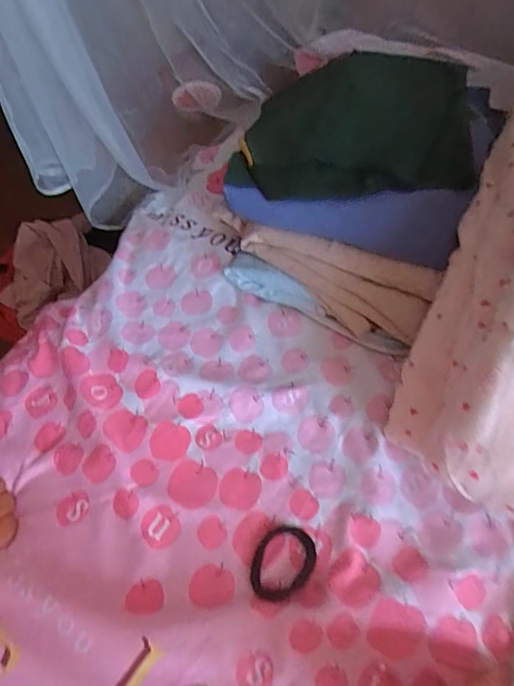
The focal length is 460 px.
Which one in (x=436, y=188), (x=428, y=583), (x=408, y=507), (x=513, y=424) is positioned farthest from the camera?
(x=436, y=188)

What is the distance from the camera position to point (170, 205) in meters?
0.687

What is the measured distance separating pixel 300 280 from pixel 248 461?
0.684 ft

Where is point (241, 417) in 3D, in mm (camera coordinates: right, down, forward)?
(-17, 79, 497)

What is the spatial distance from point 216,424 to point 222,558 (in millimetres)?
131

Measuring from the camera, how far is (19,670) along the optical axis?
0.393 m

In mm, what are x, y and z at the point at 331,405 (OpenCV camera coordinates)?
(79, 66, 496)

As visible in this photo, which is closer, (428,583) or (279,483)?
(428,583)

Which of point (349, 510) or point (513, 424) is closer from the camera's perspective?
point (513, 424)

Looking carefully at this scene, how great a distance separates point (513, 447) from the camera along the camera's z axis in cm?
33.6

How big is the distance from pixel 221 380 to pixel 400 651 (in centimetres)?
29.5

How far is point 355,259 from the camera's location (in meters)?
0.502

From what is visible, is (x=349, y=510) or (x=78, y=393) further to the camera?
(x=78, y=393)

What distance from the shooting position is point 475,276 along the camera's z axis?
1.399 feet

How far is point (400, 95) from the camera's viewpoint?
54.9 cm

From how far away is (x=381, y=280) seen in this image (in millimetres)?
498

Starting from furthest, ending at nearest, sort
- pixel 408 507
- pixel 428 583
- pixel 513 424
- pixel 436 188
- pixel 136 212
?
pixel 136 212, pixel 436 188, pixel 408 507, pixel 428 583, pixel 513 424

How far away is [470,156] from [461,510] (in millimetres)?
369

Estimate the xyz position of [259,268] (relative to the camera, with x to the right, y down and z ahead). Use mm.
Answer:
(2, -88, 552)

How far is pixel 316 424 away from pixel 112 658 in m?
0.274

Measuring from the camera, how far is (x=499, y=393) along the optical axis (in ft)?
1.099

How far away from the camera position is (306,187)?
1.634 feet

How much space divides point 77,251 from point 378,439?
1.182 metres
